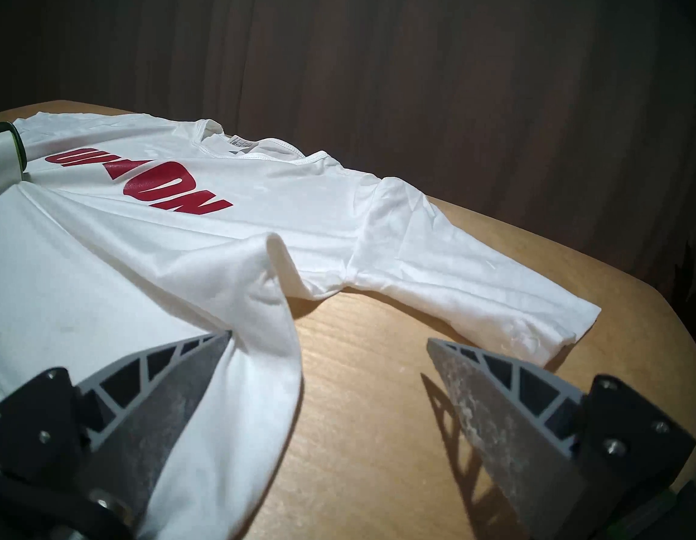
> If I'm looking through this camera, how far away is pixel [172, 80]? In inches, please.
Somewhere near 39.1 in.
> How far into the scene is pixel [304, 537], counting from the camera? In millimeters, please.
Close to 72 mm.
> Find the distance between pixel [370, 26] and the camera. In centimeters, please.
Approximately 77.8 cm.
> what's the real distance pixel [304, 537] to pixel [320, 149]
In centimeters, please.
That's roughly 105.9 cm.
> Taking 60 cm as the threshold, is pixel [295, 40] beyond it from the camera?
Yes.
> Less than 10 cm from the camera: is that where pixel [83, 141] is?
No.
